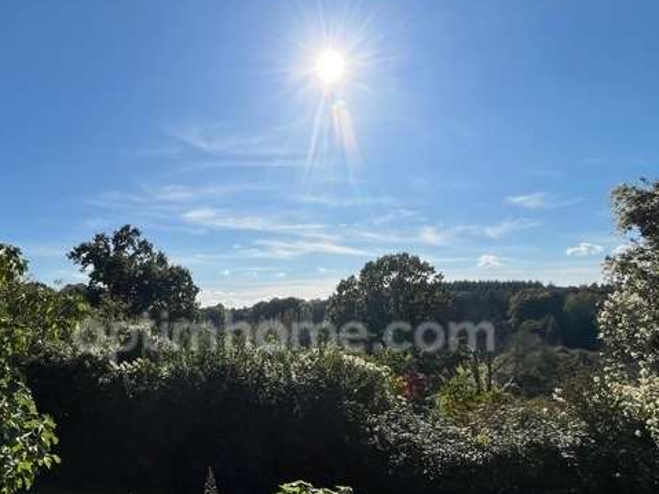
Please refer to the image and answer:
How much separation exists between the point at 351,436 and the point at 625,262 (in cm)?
398

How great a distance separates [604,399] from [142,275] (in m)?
35.2

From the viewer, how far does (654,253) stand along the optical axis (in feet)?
20.8

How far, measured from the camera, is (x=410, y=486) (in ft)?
19.6

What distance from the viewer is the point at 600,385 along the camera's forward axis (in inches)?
243

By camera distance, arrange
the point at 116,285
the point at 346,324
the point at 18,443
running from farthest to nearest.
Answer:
the point at 116,285, the point at 346,324, the point at 18,443

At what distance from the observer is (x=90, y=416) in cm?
807

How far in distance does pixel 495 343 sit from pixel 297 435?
20.4 meters

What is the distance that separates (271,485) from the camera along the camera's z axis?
6887mm

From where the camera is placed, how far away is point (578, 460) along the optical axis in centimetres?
529

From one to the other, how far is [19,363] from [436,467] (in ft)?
21.4

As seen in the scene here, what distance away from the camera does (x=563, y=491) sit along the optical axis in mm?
5218

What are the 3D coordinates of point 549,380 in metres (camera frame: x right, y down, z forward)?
(5.83, 3.64, 14.23)

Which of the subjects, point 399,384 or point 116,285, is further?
point 116,285

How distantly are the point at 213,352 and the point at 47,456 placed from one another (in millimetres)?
5443

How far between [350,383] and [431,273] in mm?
23573

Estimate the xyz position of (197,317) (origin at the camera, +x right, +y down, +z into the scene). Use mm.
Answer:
(-9113, 4892, 34313)

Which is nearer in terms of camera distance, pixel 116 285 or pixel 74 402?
pixel 74 402

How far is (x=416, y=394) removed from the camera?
1116 cm

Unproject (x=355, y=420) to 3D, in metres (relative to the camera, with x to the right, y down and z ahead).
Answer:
(0.32, 2.27, 6.59)

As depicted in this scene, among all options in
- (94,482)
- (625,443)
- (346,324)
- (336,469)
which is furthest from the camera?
(346,324)

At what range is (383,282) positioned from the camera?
30581mm

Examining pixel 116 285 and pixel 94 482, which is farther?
pixel 116 285
